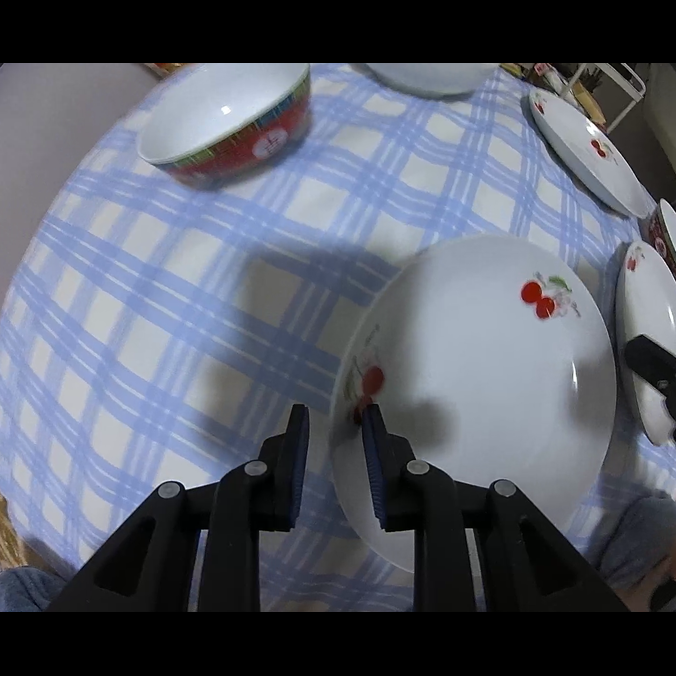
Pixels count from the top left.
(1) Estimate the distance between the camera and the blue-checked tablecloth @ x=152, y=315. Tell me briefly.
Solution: The depth is 137 mm.
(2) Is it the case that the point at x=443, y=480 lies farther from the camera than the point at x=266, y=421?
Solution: no
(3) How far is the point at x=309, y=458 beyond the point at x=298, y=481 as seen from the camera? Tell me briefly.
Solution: It's 52 mm deeper.
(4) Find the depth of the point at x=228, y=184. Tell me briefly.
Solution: Roughly 151 mm.
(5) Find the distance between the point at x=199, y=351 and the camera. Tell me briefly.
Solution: The point at x=199, y=351 sits about 137 mm away.
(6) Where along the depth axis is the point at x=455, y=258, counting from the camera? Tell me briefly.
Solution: The camera is 125 mm from the point at x=455, y=258.
